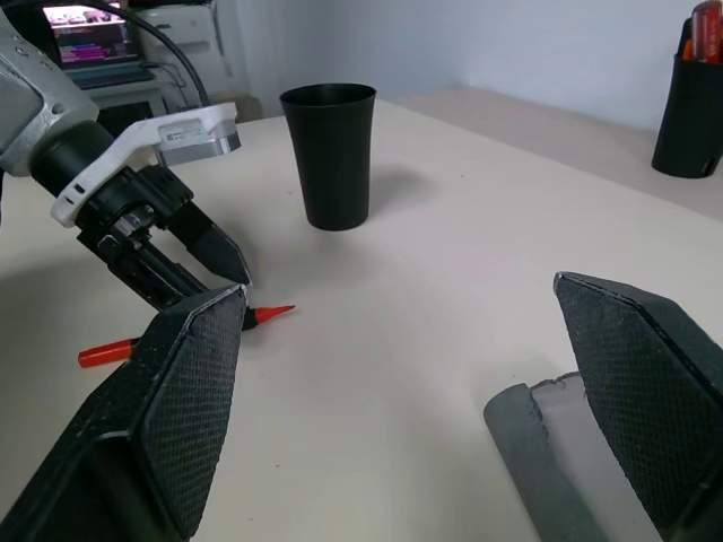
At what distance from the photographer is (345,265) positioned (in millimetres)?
361

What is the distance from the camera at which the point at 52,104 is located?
0.793 feet

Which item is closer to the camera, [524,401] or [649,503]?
[649,503]

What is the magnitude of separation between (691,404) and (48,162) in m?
0.299

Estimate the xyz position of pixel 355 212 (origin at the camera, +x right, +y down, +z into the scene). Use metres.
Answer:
(-0.002, -0.052, 0.406)

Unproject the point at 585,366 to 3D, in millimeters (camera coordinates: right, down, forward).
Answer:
(46, 19, 89)

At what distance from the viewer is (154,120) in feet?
0.763

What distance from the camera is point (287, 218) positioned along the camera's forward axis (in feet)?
1.433

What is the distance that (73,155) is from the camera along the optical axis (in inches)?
9.81

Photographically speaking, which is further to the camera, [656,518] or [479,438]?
[479,438]

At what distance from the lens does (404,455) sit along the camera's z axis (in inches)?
8.54

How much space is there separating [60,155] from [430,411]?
0.248 meters

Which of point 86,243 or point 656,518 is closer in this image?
point 656,518

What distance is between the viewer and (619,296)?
78 millimetres

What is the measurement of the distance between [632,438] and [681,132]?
52.0cm

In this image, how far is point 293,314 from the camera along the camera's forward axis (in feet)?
1.015

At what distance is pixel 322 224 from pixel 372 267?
75 mm
